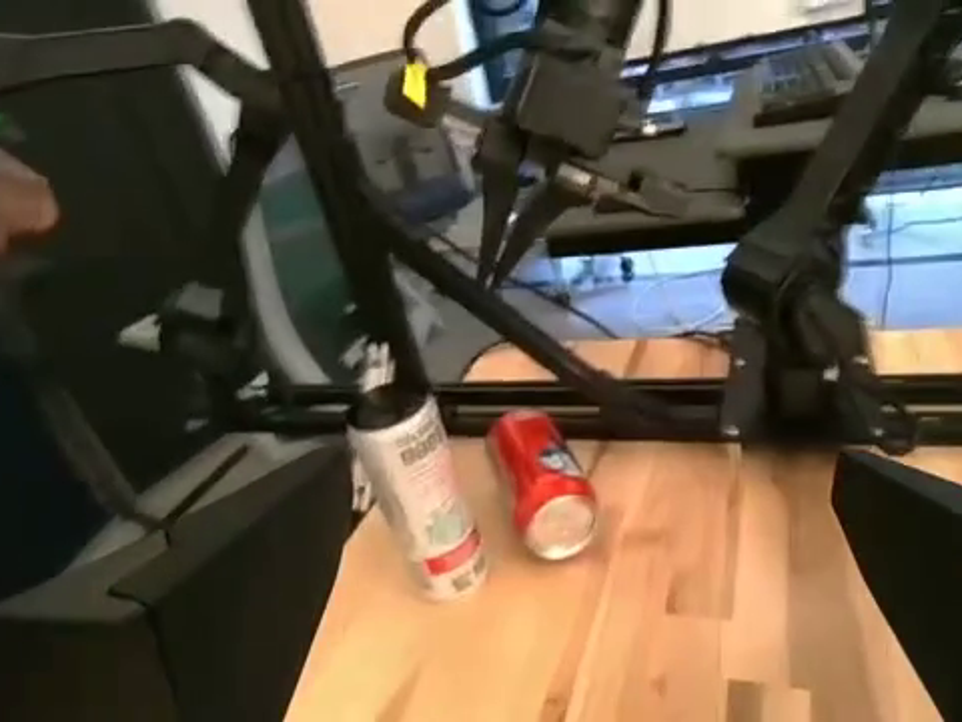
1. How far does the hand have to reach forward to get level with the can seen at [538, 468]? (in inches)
12.5 inches
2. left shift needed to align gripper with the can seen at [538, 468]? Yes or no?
Yes
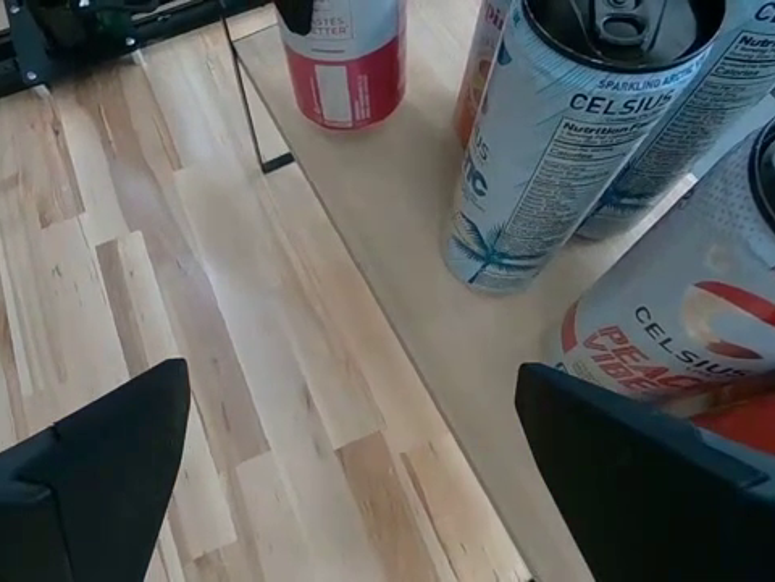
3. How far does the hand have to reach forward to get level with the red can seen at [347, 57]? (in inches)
7.5 inches
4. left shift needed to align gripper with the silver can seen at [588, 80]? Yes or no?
No
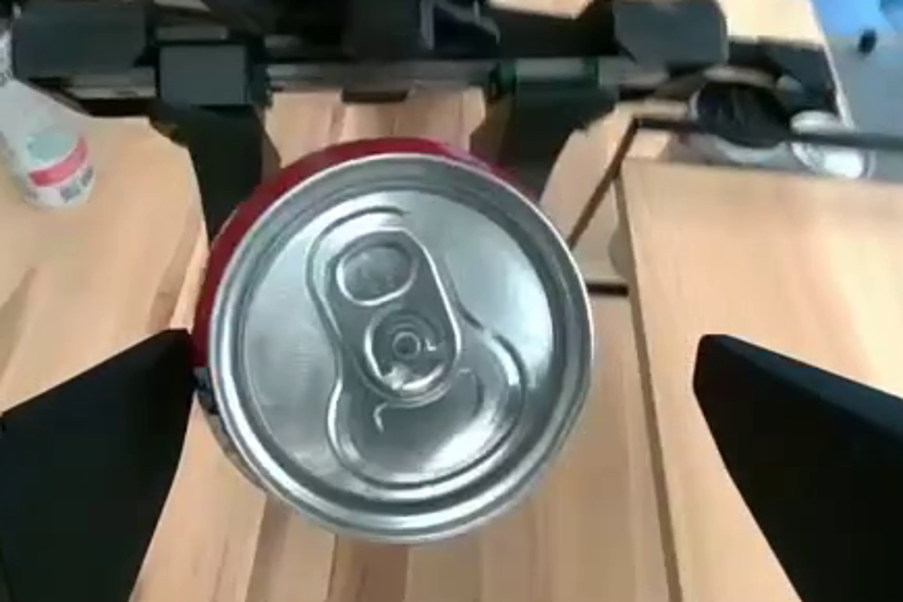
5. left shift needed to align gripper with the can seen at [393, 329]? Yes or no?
Yes
